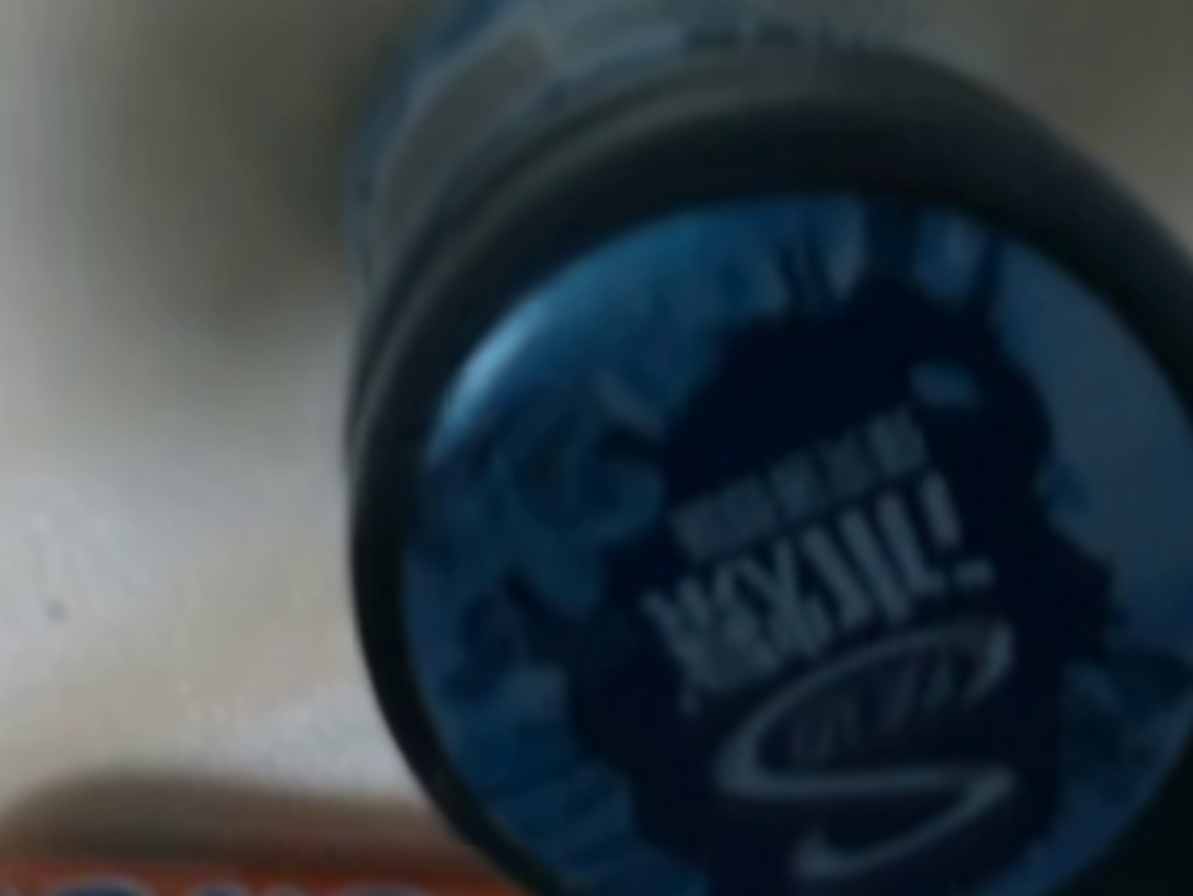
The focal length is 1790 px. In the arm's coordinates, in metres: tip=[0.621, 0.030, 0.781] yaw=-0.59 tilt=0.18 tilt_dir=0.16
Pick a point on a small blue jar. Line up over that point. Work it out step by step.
Small blue jar: pixel (826, 556)
Spot straight below the gripper: (523, 415)
Error right in the picture ~ 0.005 m
Error up in the picture ~ 0.024 m (measured in the arm's xy plane; from this camera angle, the point appears below the landing spot)
Picture right, in the arm's axes = (cos(yaw), sin(yaw)) = (cos(-0.59), sin(-0.59)) = (0.831, -0.556)
Picture up, in the arm's axes = (-sin(yaw), cos(yaw)) = (0.556, 0.831)
Move = error right * picture right + error up * picture up = 0.005 * (0.831, -0.556) + 0.024 * (0.556, 0.831) = (0.017, 0.017) m
New position = tip + move = (0.621, 0.030) + (0.017, 0.017) = (0.638, 0.047) m
Distance to move = sqrt(0.017**2 + 0.017**2) = 0.024 m
Lined up to begin with (within 0.02 m)? 0.024 >= 0.02, so no
